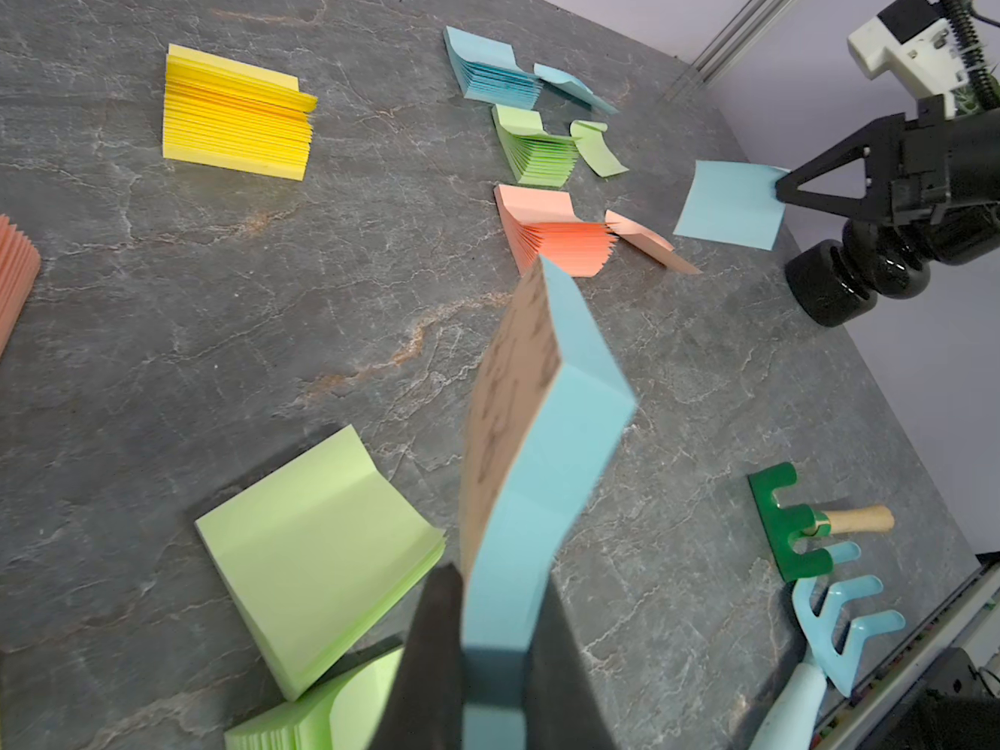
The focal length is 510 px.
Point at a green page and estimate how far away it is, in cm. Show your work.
Location: (319, 544)
Edges: (274, 472), (370, 626)
Span in pixels = sqrt((370 - 274)**2 + (626 - 472)**2) = 181 px
True span ~ 7.4 cm
Depth = focal length * true span / span in pixels = 510 * 7.4 / 181 = 20.9 cm
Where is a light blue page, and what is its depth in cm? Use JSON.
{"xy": [734, 208], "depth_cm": 40.1}
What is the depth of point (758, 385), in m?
0.471
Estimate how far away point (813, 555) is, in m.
0.352
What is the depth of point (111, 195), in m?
0.259
